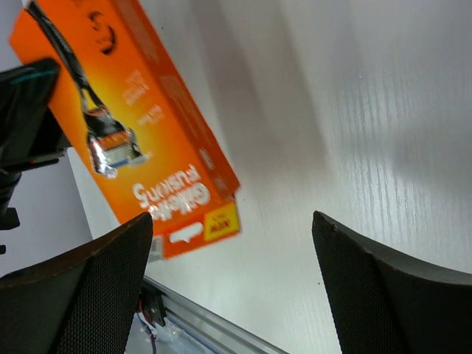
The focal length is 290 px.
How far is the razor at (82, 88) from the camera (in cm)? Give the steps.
Physical span ≈ 10.5 cm
Edge pixels: (46, 16), (121, 166)
Span in pixels = √((121 - 46)² + (166 - 16)²) = 168 px
Depth = focal length · physical span / span in pixels = 290 · 10.5 / 168 = 18.1 cm
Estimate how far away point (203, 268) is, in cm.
36.1
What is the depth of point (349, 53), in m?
0.169
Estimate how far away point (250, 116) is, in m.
0.239
